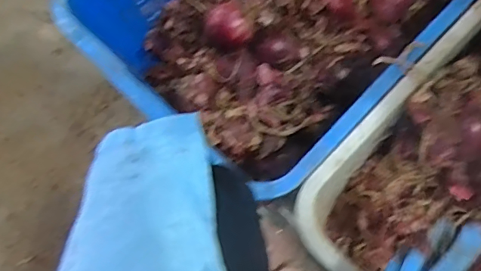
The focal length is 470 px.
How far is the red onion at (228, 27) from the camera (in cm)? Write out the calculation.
Edges: (215, 5), (242, 46)
Real span ≈ 7.3 cm
Span in pixels = √((242 - 215)² + (46 - 5)²) = 49 px
Depth = focal length × real span / span in pixels = 470 × 7.3 / 49 = 70.0 cm
